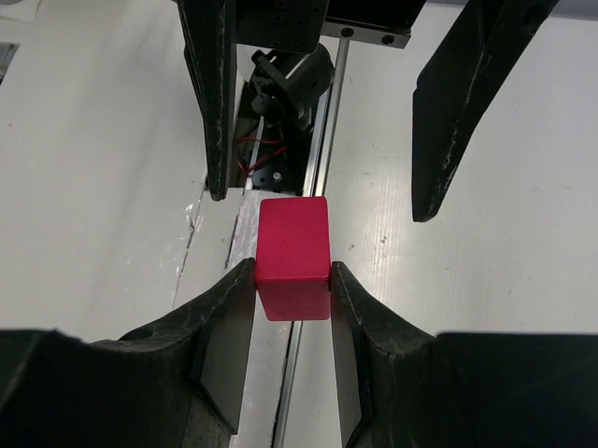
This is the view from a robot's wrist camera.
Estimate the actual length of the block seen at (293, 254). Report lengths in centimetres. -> That's around 5 cm.
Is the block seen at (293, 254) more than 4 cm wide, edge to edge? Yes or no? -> no
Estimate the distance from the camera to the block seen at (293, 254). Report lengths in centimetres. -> That's 15 cm.
